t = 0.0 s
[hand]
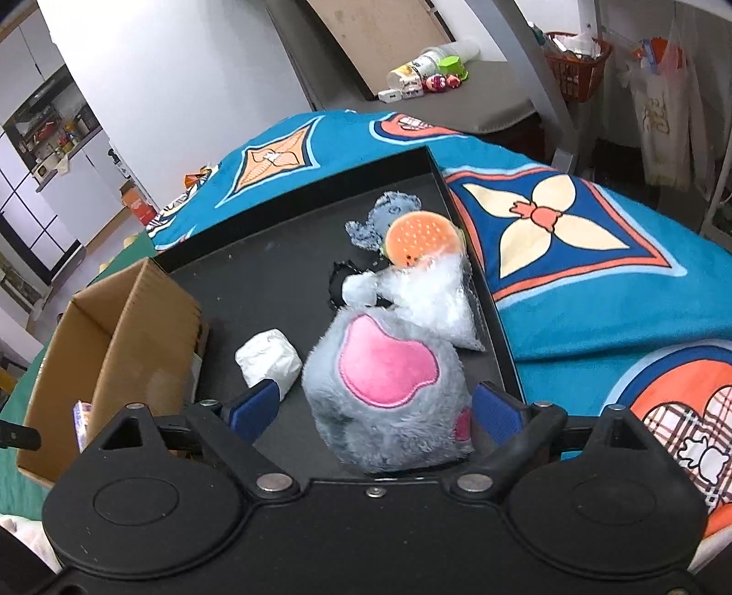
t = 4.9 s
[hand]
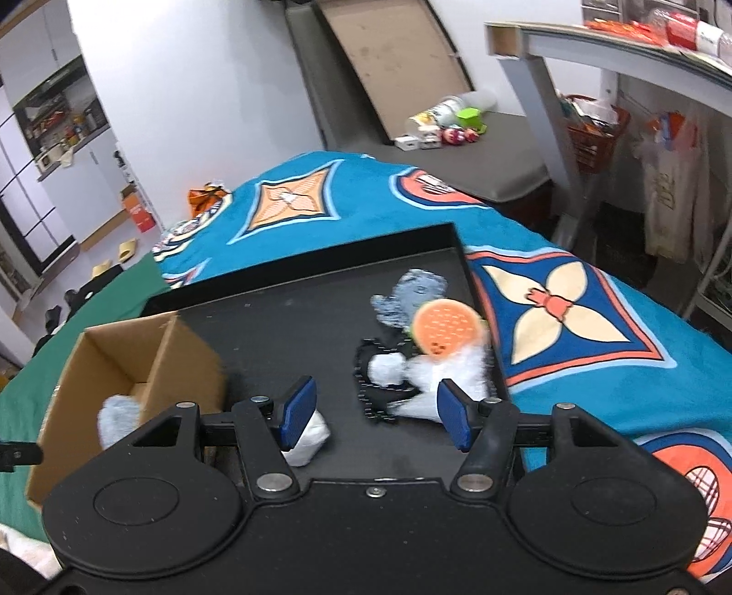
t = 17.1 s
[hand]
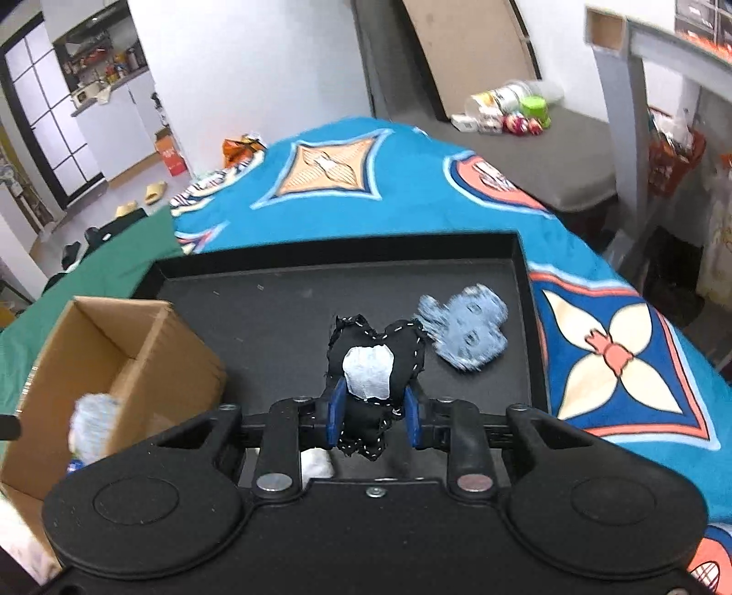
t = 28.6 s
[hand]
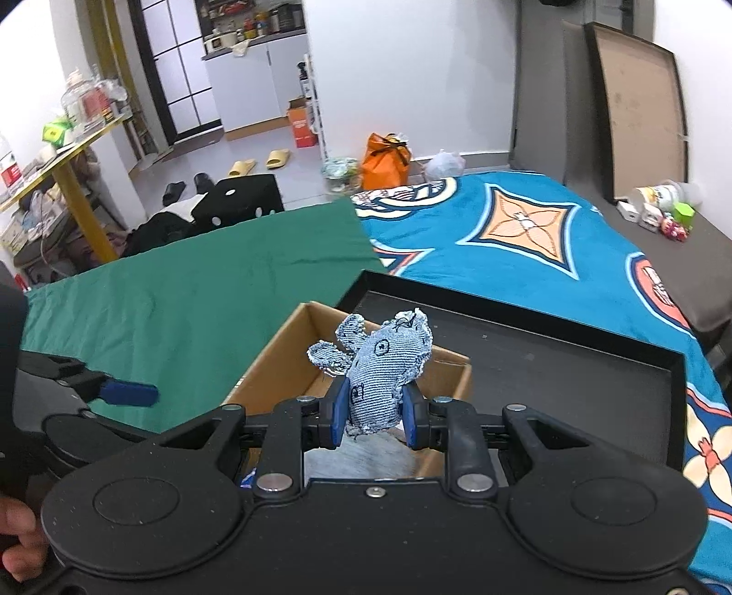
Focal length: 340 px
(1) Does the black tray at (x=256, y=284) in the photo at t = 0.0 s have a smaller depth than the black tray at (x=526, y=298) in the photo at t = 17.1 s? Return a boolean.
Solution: False
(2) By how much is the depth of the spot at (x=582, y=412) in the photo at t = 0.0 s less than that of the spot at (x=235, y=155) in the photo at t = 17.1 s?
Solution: 98.6 centimetres.
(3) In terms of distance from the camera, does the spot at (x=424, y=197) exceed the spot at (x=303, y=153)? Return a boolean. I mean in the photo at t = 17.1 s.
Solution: False
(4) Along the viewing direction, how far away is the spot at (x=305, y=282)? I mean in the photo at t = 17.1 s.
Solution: 30.4 centimetres.
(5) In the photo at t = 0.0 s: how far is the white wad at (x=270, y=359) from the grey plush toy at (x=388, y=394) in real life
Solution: 10.6 centimetres.
